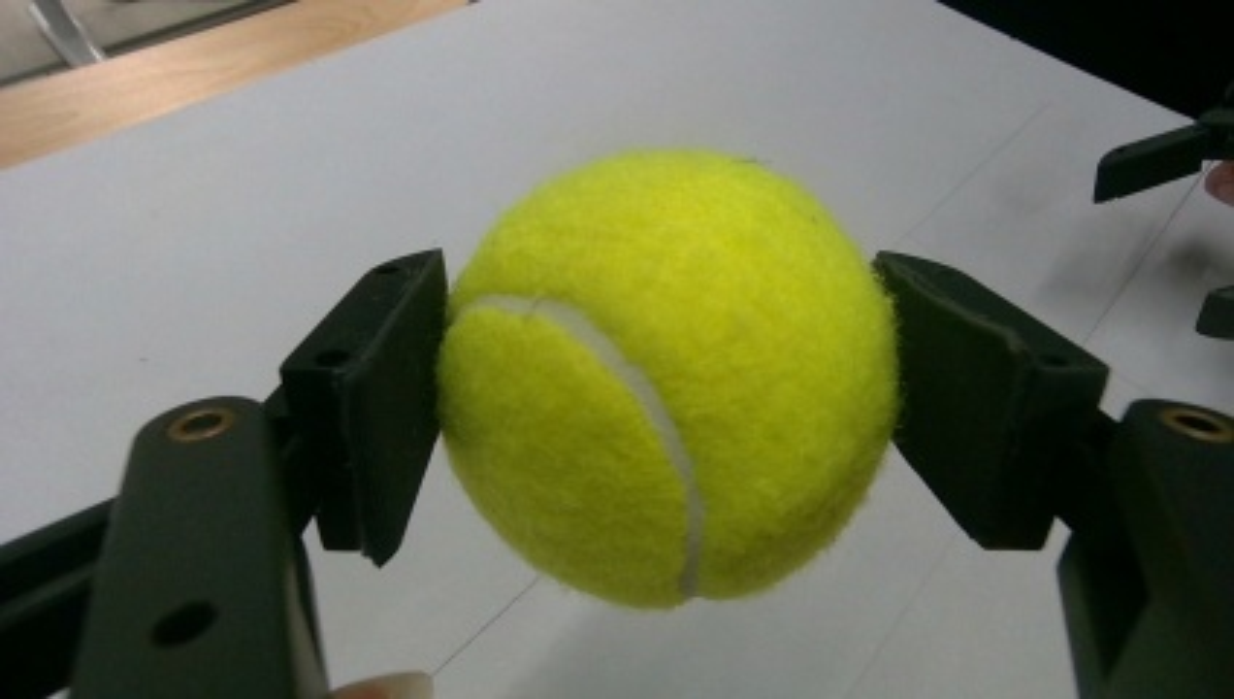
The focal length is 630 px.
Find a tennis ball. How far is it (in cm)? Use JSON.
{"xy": [665, 371], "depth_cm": 7.7}
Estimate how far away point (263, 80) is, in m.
0.341
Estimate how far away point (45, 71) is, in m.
1.386
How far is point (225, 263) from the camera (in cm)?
26.7
